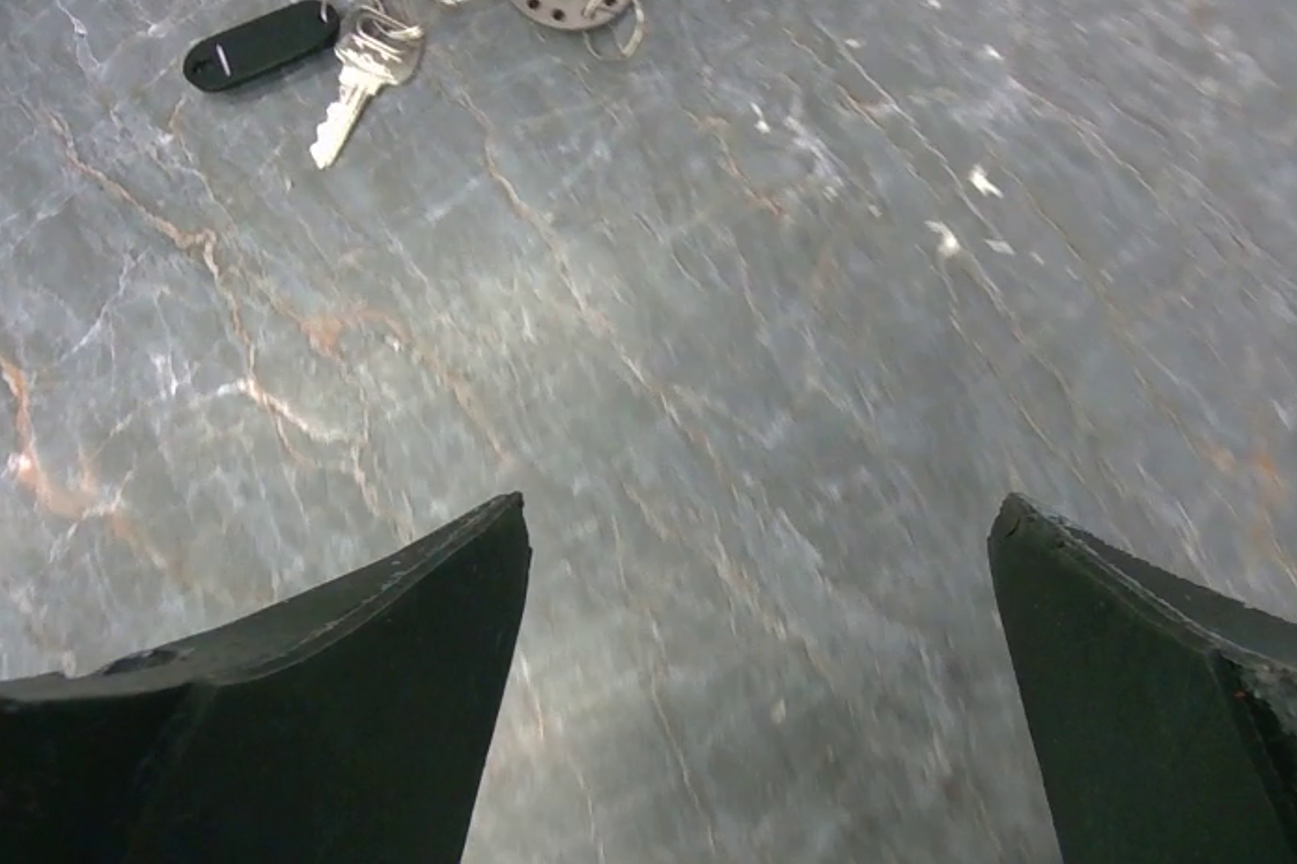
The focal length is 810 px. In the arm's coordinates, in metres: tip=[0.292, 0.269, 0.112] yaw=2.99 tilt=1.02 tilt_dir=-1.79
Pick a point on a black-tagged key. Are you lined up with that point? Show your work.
Black-tagged key: at (273, 41)
Spot straight below the gripper: (724, 514)
Error right in the image ≈ -0.143 m
Error up in the image ≈ 0.145 m
Image right, in the arm's axes = (cos(yaw), sin(yaw)) = (cos(2.99), sin(2.99)) = (-0.989, 0.151)
Image up, in the arm's axes = (-sin(yaw), cos(yaw)) = (-0.151, -0.989)
Move = error right × image right + error up × image up = -0.143 × (-0.989, 0.151) + 0.145 × (-0.151, -0.989) = (0.120, -0.165) m
Goal = tip + move = (0.292, 0.269) + (0.120, -0.165) = (0.412, 0.104) m
Length of the move = √(0.120² + (-0.165)²) = 0.204 m
Lined up (within 0.02 m)? 0.204 ≥ 0.02, so no
